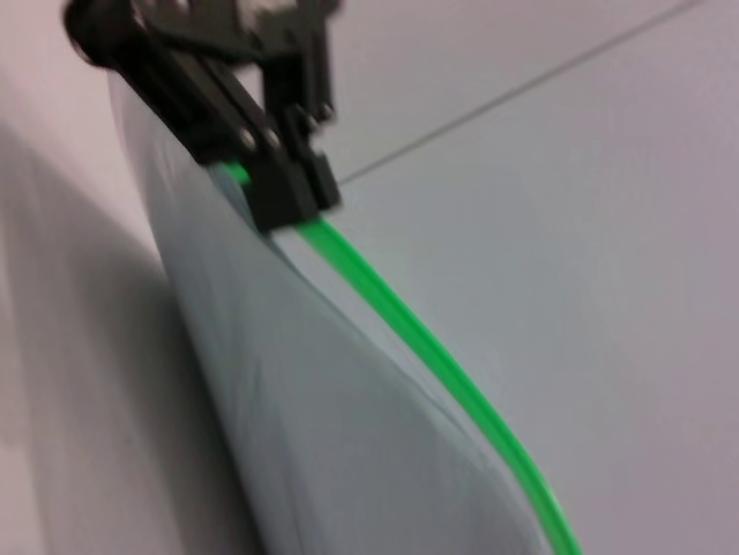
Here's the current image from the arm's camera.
How far away does the spot at (711, 191) sit from the point where this was shot in m? 0.440 metres.
is the spot at (629, 51) further away than 1 metre from cam
Return a boolean. False
What depth would a depth sensor at the camera report for the spot at (592, 115) in m? 0.475 metres.
